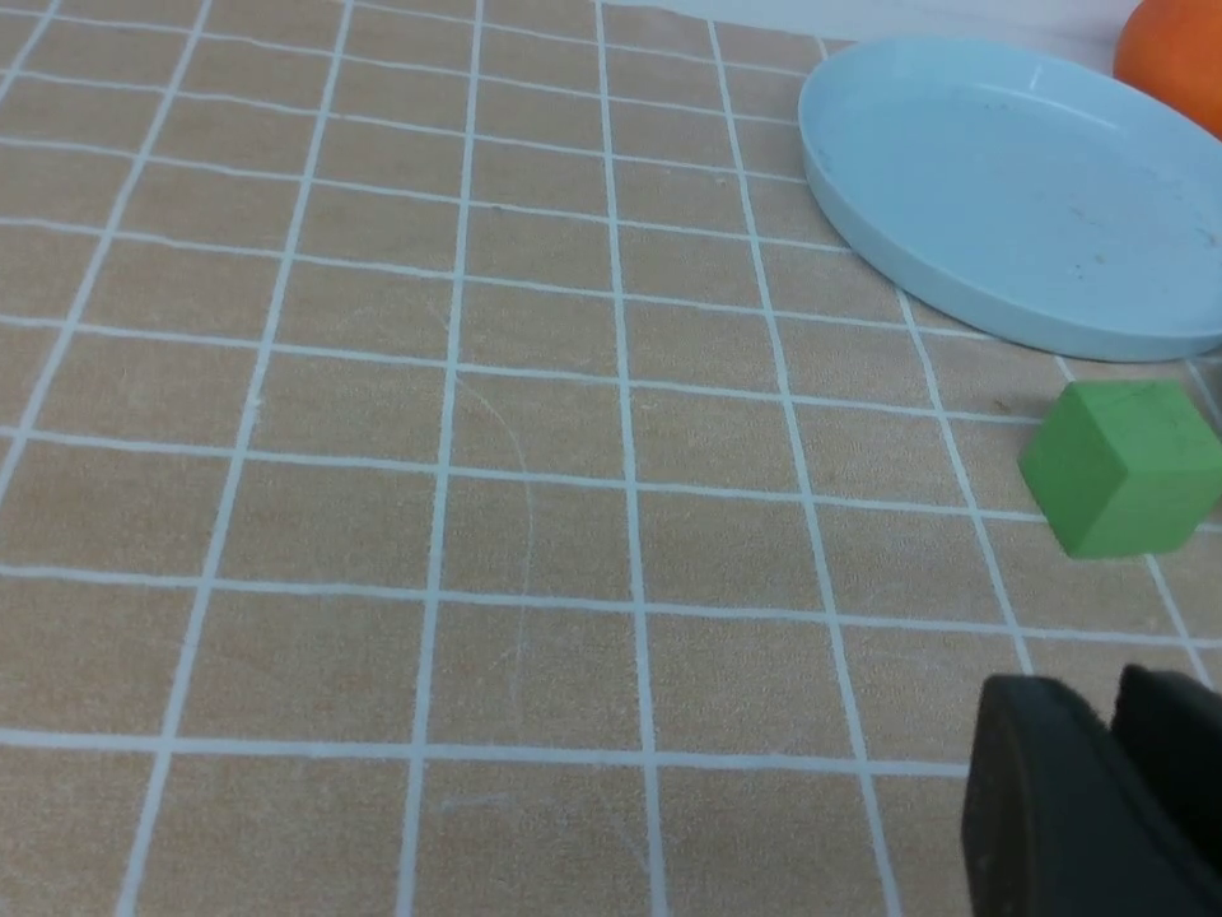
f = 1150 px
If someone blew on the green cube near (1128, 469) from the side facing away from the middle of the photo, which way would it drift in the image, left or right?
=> left
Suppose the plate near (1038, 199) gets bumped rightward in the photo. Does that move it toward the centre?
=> no
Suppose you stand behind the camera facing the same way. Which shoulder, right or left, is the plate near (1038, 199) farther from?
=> left
